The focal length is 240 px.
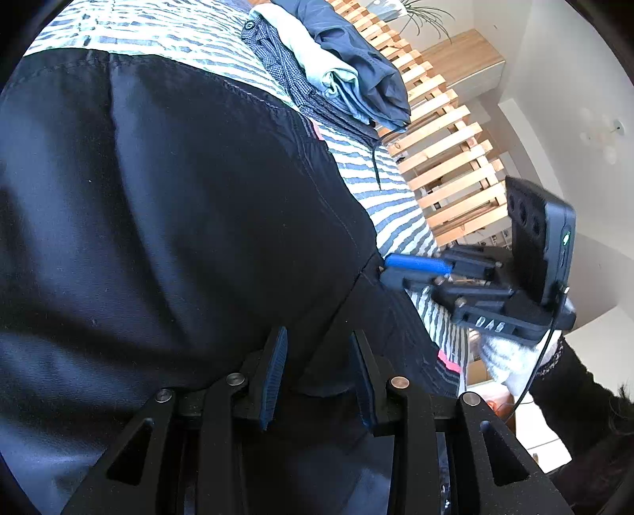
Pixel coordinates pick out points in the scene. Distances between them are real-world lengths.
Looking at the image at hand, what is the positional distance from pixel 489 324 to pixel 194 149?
21.4 centimetres

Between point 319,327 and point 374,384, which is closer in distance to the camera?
point 374,384

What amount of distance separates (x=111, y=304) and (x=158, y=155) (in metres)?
0.077

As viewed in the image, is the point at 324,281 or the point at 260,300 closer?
the point at 260,300

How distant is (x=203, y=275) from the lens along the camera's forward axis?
10.6 centimetres

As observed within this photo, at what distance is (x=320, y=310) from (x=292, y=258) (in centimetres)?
3.8

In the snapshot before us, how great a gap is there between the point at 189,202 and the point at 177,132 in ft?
0.155

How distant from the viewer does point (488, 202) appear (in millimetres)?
568

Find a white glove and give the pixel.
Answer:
(511, 356)

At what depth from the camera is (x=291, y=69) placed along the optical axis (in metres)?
0.223

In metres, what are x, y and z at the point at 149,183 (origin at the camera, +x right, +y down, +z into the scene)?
(-0.081, -0.040, 0.092)

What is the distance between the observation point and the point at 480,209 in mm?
582

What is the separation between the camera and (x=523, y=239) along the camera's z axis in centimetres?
13.7

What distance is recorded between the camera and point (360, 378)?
8.9cm

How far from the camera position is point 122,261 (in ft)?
0.248

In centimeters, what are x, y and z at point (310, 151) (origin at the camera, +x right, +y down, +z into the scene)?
(-0.8, -11.5, 22.5)

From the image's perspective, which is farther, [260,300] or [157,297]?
[260,300]

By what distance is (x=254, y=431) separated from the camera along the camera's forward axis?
0.211 ft
